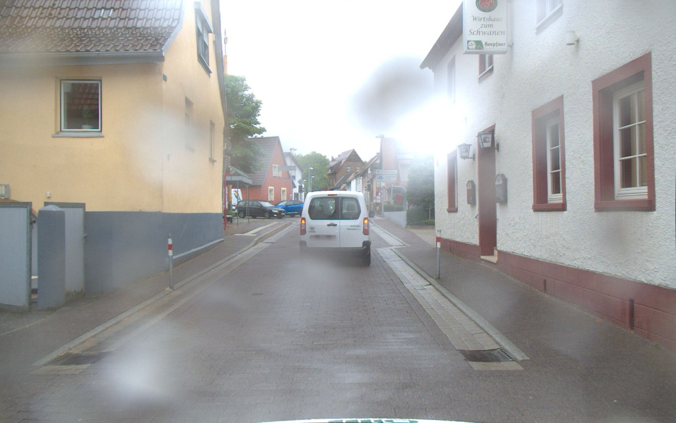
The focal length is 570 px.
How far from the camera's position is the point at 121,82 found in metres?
12.3

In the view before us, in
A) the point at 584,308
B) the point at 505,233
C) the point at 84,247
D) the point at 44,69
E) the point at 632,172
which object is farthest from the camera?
the point at 44,69

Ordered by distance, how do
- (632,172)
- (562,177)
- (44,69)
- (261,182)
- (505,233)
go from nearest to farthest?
1. (632,172)
2. (562,177)
3. (505,233)
4. (44,69)
5. (261,182)

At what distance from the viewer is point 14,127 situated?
1227cm

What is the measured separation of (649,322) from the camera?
621cm

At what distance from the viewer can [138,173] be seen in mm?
12387

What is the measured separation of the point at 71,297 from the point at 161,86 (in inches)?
197

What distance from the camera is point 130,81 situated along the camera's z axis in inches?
486

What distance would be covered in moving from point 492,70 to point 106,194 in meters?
8.71

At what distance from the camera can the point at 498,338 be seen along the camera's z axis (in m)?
6.54

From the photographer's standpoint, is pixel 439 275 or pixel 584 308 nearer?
pixel 584 308

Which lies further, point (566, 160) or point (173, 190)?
point (173, 190)

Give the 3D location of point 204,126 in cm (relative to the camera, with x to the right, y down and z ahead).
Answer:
(-409, -227, 1671)

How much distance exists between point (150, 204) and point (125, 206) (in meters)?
0.54

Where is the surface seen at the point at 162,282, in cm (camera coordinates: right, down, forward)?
(-349, 136, 1096)

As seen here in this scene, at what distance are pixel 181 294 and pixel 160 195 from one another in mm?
2971

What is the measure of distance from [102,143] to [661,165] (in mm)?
10707

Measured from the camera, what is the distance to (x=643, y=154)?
21.8 ft

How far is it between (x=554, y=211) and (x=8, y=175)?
11087 mm

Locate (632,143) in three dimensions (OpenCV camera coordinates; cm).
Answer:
(364, -78, 716)

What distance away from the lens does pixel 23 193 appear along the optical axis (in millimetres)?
12277

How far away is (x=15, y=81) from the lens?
1223 centimetres

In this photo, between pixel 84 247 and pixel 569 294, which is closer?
pixel 569 294
